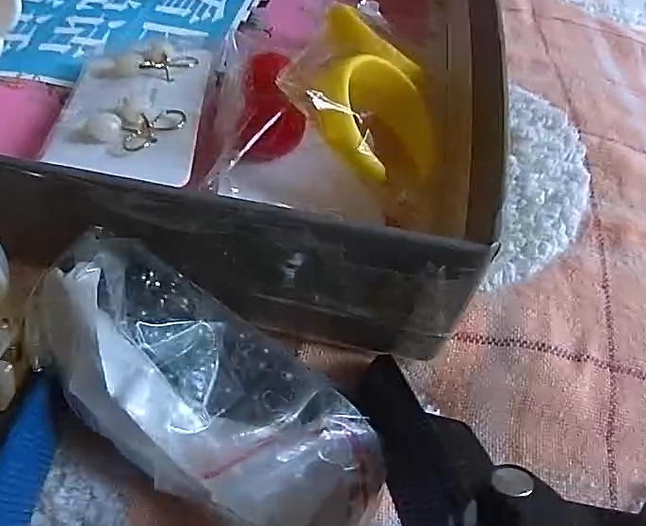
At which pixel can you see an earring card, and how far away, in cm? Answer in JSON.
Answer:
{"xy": [126, 122], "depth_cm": 14.1}

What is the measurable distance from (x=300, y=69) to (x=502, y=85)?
0.052 meters

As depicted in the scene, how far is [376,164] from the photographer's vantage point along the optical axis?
12.3 centimetres

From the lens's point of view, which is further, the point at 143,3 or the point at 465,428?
the point at 143,3

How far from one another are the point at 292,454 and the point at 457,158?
0.079 metres

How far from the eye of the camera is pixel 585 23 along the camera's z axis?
0.223m

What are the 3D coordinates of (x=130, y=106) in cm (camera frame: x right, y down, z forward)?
(-5.1, -4.2, 14.4)

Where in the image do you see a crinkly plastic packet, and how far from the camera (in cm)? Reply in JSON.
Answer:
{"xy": [211, 395], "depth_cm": 9.6}

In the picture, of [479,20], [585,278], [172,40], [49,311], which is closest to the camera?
[49,311]

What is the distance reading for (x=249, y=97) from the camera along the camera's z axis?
0.145 metres

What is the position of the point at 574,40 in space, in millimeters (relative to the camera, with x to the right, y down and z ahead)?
(107, -87, 210)

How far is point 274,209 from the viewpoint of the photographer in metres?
0.095

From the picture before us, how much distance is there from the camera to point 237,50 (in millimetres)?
185

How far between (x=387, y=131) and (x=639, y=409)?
0.092m

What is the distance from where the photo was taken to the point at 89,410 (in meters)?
0.094

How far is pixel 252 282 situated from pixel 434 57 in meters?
0.122

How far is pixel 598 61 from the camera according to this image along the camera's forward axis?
20.2 cm

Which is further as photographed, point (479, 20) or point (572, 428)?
point (479, 20)

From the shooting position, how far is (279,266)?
0.105m
